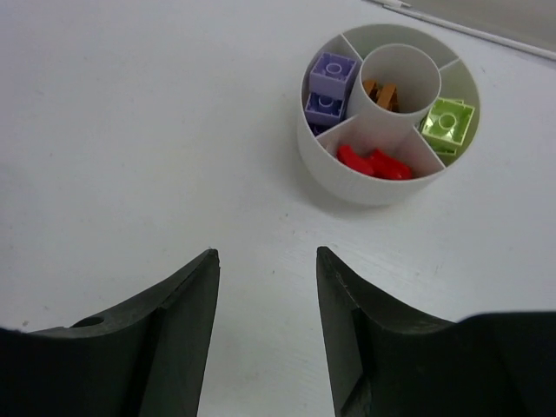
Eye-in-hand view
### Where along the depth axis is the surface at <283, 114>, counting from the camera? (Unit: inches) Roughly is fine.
15

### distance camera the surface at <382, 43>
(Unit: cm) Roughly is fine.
31

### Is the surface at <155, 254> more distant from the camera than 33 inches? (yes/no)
no

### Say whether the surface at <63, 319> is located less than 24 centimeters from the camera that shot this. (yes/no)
no

